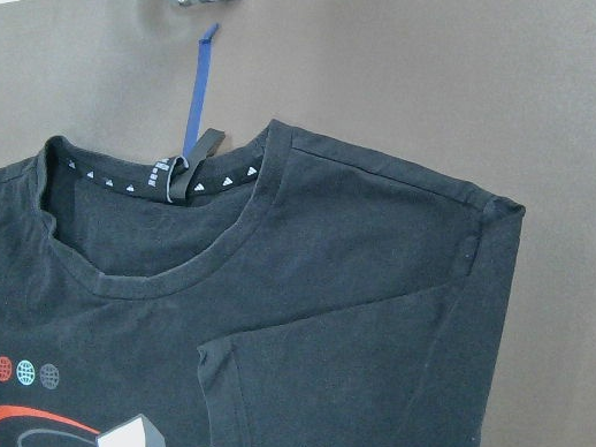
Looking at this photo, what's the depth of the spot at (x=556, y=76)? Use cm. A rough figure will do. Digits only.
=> 29
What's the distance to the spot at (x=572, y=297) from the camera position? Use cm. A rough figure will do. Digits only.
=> 27
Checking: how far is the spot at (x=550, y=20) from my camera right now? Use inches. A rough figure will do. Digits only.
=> 12
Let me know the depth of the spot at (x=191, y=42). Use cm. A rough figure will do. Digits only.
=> 39
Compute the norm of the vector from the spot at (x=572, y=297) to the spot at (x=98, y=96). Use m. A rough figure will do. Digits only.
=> 0.36
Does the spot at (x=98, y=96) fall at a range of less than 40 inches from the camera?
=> Yes
